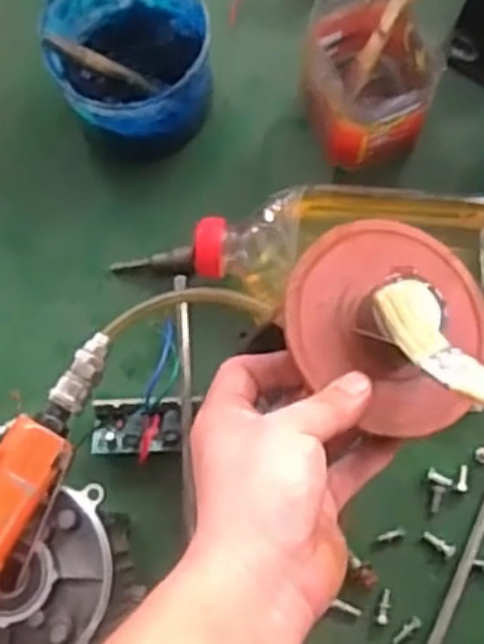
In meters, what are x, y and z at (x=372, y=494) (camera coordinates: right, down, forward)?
(0.093, 0.124, 0.597)

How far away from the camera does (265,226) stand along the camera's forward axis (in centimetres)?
57.4

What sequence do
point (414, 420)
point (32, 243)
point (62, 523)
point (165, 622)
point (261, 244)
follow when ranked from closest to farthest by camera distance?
point (165, 622) → point (414, 420) → point (62, 523) → point (261, 244) → point (32, 243)

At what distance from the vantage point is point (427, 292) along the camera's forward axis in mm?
423

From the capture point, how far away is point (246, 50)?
2.222ft

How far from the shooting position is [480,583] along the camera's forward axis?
1.884ft

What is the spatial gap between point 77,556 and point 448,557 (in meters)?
0.255

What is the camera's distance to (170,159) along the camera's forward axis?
26.48 inches

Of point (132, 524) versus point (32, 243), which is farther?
point (32, 243)

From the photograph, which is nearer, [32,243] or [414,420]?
[414,420]

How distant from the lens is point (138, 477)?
596 mm

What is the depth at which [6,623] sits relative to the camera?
0.480m

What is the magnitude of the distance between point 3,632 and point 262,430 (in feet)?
0.752

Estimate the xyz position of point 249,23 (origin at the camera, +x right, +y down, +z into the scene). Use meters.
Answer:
(0.005, -0.232, 0.678)

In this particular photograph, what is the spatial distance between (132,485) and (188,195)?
9.06 inches

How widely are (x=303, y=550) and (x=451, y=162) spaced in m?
0.424

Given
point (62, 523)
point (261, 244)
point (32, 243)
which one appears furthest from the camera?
point (32, 243)

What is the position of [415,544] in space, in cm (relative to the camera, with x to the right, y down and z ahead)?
(12.2, 15.7, 58.7)

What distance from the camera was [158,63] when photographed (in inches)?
25.37

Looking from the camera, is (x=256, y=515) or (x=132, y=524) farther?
(x=132, y=524)

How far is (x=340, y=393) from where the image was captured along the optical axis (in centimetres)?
40.8

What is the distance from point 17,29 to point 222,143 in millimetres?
182

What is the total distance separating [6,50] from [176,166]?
160 mm
